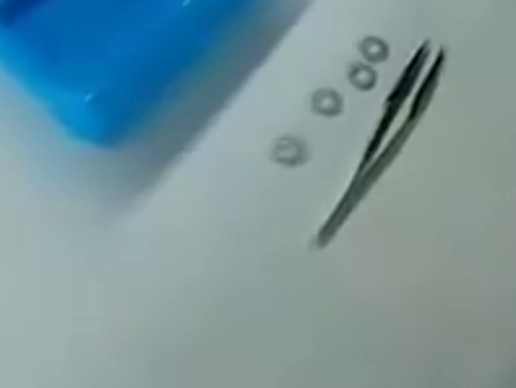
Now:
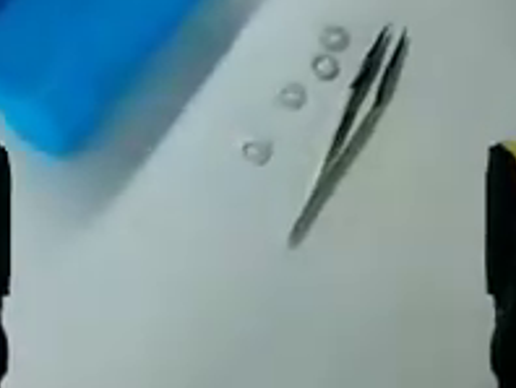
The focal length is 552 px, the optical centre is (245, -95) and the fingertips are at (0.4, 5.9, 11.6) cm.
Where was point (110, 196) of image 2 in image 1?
[146, 187]
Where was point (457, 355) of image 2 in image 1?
[473, 359]
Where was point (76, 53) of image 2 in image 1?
[122, 44]
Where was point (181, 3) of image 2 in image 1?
[228, 4]
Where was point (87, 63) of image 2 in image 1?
[131, 55]
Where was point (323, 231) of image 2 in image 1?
[352, 233]
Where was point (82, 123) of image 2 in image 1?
[122, 114]
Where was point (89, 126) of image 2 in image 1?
[129, 117]
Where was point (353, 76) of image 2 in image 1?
[389, 89]
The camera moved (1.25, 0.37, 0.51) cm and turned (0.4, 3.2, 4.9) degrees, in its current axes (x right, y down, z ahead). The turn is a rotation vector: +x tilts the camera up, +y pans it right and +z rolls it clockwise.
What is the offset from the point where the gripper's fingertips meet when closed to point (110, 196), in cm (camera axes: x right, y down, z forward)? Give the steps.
Match in image 1: (146, 187)
Lens distortion: too large to triangulate
Depth ≈ 20.0 cm
Right of the camera ≈ -5.6 cm
Down from the camera ≈ 12.0 cm
Offset = (right, down, depth) - fingertips = (-5.6, 12.0, 20.0) - (0.4, 5.9, 11.6) = (-6.0, 6.1, 8.4) cm
Would closing now pinch that exact spot? no
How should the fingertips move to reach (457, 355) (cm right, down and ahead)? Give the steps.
Match in image 1: (473, 359)
Lens distortion: too large to triangulate
Depth ≈ 14.0 cm
Right of the camera ≈ 7.7 cm
Down from the camera ≈ 16.4 cm
Offset = (right, down, depth) - fingertips = (7.7, 16.4, 14.0) - (0.4, 5.9, 11.6) = (7.3, 10.5, 2.4) cm
Would closing now pinch that exact spot? no
